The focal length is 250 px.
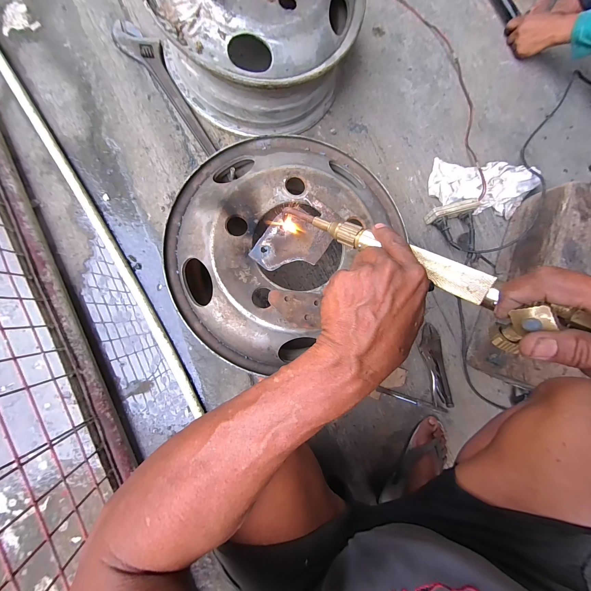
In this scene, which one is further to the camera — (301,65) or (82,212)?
(82,212)

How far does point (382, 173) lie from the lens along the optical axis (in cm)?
68.6

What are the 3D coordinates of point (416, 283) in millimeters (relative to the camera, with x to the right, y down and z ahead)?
(93, -9, 194)

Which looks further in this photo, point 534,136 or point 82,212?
point 534,136

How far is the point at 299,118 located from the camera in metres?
0.623

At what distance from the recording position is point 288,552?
0.277 m

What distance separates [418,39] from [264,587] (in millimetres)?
1226

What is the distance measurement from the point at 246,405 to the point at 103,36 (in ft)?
2.941

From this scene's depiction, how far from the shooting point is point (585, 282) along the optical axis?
15.4cm

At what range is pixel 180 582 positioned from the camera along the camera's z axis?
0.186 metres

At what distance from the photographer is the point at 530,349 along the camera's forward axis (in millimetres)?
172

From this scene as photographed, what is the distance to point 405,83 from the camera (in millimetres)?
726

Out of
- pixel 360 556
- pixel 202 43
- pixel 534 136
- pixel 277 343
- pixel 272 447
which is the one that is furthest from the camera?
pixel 534 136

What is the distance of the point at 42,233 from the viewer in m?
0.539

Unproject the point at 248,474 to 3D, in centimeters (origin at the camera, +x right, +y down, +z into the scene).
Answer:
(-3.5, 13.3, 18.8)

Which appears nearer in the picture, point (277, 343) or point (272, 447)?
point (272, 447)

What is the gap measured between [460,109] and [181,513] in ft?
3.486

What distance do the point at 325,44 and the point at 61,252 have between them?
0.695m

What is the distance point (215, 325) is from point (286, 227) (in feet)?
0.637

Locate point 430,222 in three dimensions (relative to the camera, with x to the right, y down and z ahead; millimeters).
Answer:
(361, -195, 678)

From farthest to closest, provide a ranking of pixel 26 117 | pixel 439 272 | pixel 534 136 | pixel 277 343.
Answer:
pixel 534 136 > pixel 26 117 > pixel 277 343 > pixel 439 272

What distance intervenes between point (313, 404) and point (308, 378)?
0.064 feet

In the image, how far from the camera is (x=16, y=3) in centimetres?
58.4
